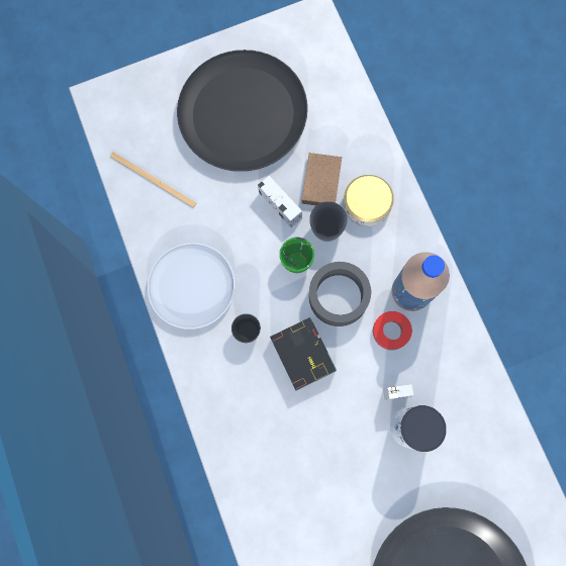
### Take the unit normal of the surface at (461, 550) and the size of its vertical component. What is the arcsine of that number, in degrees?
90

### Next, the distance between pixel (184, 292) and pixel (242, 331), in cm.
12.0

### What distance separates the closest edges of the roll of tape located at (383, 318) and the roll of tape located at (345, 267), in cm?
2.4

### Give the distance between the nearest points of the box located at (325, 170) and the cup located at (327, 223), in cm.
1.5

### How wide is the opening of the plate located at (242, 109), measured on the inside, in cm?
23.0

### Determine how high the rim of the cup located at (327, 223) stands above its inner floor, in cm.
5.8

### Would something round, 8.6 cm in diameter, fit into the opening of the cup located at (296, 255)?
no

